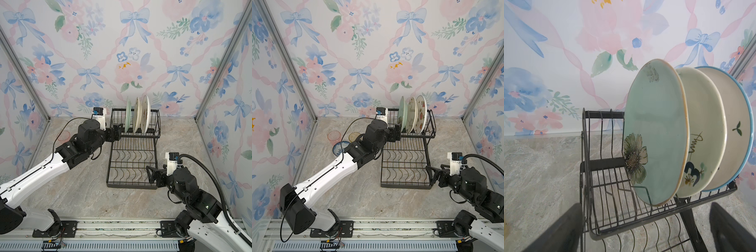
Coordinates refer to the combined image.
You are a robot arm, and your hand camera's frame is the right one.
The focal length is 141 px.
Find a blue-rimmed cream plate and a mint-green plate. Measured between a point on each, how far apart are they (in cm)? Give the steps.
Blue-rimmed cream plate: at (735, 122), depth ~ 19.3 cm
Mint-green plate: at (655, 135), depth ~ 20.9 cm
Offset across the image ~ 11.1 cm
Depth offset = 20.9 - 19.3 = 1.6 cm
Straight-line distance = sqrt(offset across the image**2 + depth offset**2) = sqrt(11.1**2 + 1.6**2) = 11.2 cm
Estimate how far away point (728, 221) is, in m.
0.07
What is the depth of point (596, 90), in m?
0.48
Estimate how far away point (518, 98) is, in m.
0.41
